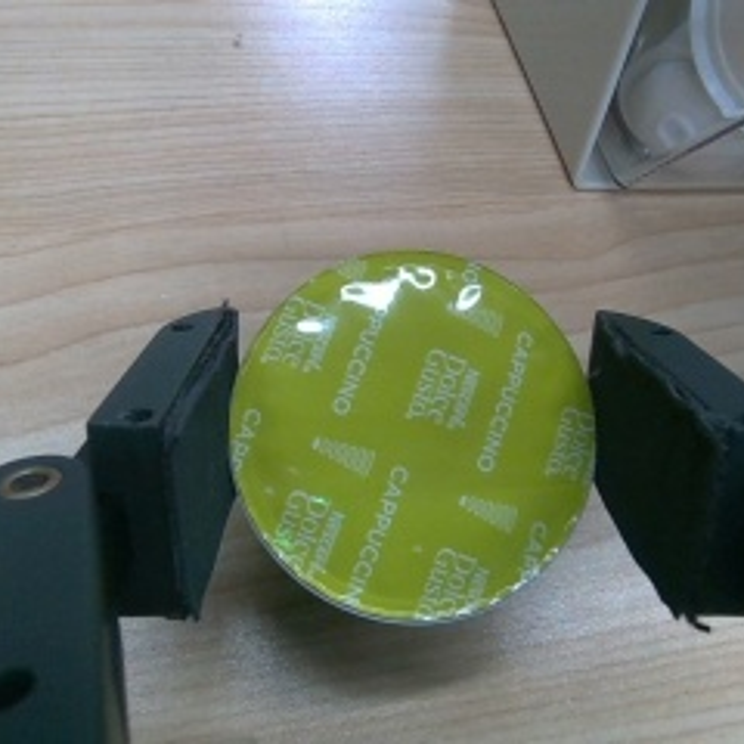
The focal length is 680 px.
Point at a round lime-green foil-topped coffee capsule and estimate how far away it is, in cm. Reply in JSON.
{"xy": [413, 423], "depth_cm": 8.6}
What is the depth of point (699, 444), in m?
0.07
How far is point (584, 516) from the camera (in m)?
0.13
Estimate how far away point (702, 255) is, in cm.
17.2
